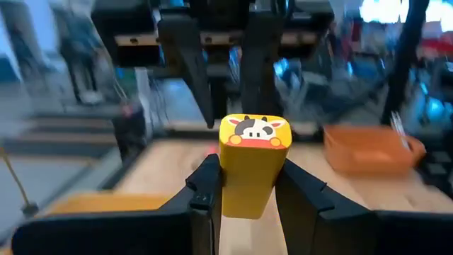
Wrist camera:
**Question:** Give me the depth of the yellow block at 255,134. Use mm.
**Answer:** roughly 80 mm

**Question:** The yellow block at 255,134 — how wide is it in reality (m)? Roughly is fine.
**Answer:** roughly 0.02 m

